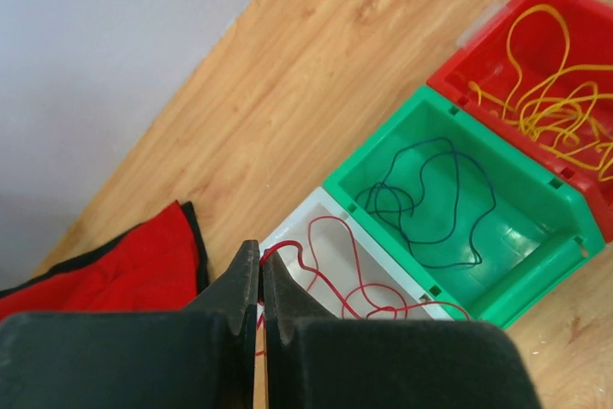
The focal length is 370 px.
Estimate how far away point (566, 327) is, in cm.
30.0
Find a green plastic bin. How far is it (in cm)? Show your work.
Position in the image: (538, 237)
Edges: (385, 123), (549, 290)
Apparent size = √((549 − 385)² + (290 − 123)²) = 234 px
True size ≈ 18.2 cm
Distance from the camera = focal length × true size ÷ apparent size = 370 × 18.2 ÷ 234 = 28.8 cm
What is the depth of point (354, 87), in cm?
41.5
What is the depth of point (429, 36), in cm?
39.4
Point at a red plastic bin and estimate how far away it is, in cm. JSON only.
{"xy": [479, 63], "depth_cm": 32.4}
